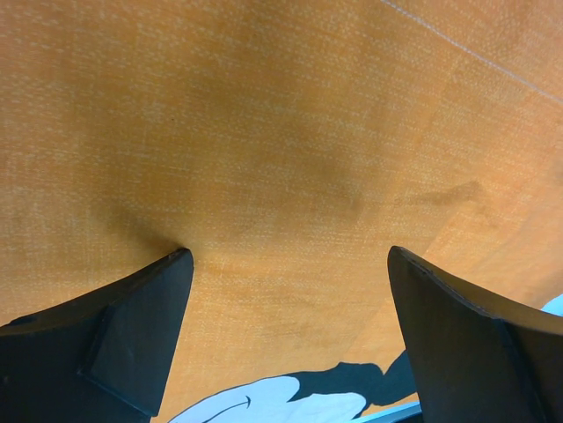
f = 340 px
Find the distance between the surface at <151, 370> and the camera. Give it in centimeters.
11 cm, roughly.

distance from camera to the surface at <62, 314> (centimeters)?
Close to 8 cm.

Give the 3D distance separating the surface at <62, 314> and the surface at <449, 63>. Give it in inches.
About 6 in.

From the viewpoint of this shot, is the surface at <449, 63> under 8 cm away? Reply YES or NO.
NO

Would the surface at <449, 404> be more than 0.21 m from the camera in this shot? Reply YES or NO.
NO

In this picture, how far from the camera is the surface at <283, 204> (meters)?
It's about 0.15 m away.

